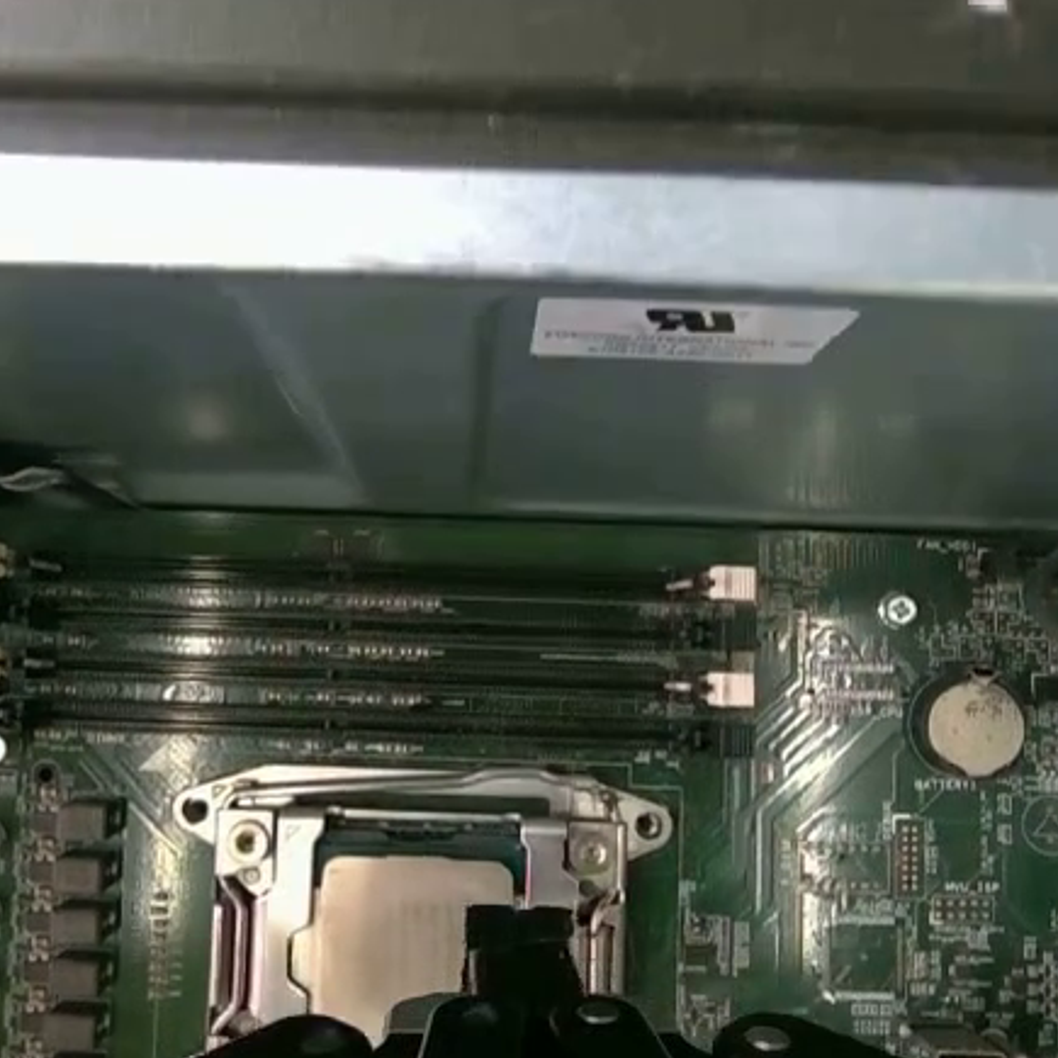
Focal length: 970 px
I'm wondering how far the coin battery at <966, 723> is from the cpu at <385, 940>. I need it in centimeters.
approximately 12.6 cm
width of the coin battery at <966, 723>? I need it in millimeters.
approximately 23 mm
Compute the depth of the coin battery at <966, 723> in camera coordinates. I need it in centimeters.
approximately 19.6 cm
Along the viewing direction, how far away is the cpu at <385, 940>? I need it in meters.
approximately 0.191 m
